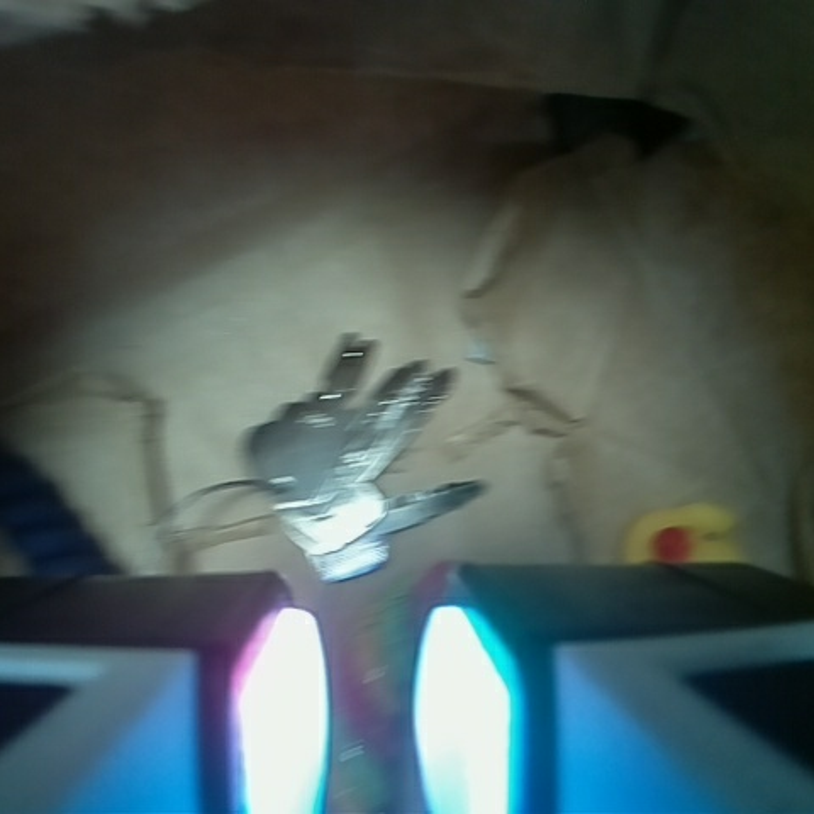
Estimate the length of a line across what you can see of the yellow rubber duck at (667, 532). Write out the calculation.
True size ≈ 2.9 cm
Edge pixels: (628, 532), (730, 532)
Apparent size = 730 - 628 = 102 px
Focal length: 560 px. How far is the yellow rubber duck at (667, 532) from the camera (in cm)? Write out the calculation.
Depth = focal length * true size / apparent size = 560 * 2.9 / 102 = 15.9 cm
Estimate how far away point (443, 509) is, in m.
0.159
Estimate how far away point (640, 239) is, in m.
0.160
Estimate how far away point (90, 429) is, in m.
0.161
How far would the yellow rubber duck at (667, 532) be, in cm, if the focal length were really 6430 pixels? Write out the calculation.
Depth = focal length * true size / apparent size = 6430 * 2.9 / 102 = 182.8 cm
